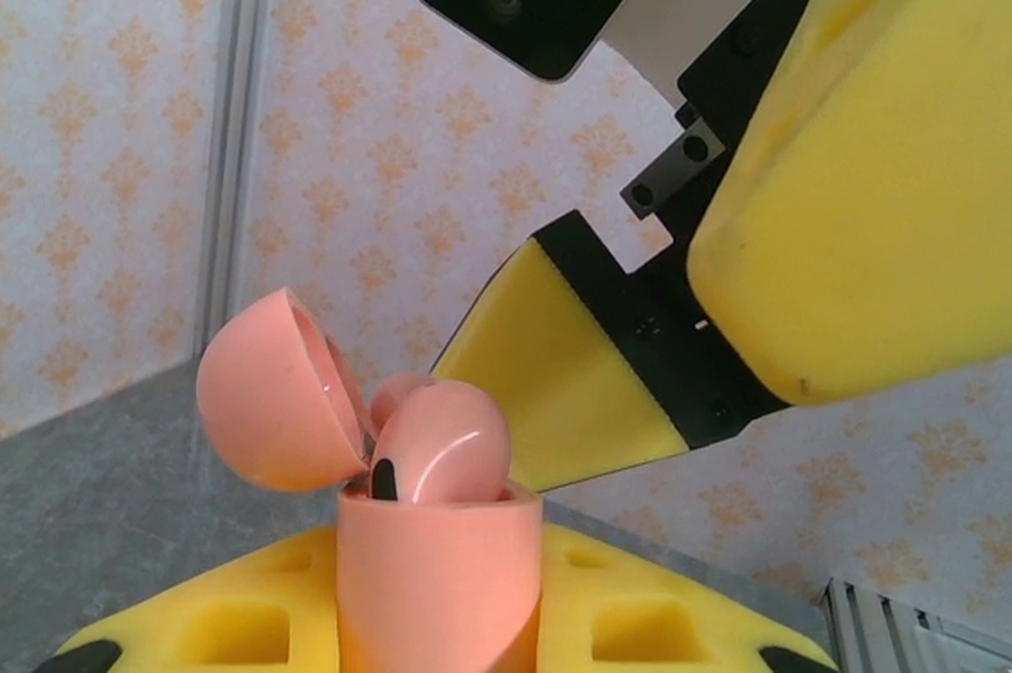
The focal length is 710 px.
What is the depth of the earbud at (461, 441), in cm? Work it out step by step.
True size: about 1.5 cm
Endpoints: (377, 441), (508, 441)
Apparent size = 508 - 377 = 131 px
Distance = focal length * true size / apparent size = 710 * 1.5 / 131 = 8.1 cm
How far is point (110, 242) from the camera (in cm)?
71.8
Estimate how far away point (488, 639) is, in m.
0.067
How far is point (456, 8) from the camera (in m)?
0.148
